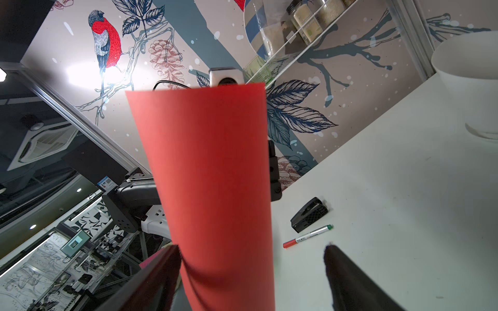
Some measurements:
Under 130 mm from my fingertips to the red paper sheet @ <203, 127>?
Yes
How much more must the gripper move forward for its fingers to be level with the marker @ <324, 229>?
In the pointing direction, the distance still to close between the jaws and the marker @ <324, 229> is 24.9 cm.
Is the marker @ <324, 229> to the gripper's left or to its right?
The side of the gripper that the marker @ <324, 229> is on is the right.
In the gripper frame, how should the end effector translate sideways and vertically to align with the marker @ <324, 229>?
Aligning the claw with the marker @ <324, 229> in gripper coordinates takes 18.2 cm right and 26.3 cm down.
